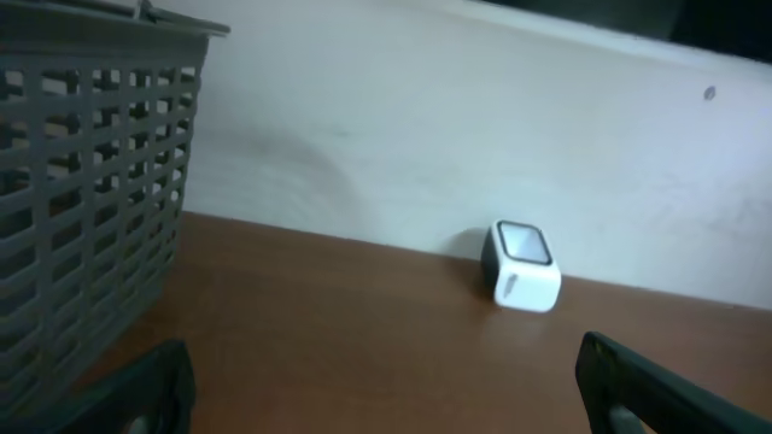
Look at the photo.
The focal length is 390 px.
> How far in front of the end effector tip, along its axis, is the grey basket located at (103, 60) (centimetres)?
17.1
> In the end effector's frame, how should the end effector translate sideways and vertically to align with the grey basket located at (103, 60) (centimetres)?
16.5 to the left and 5.5 up
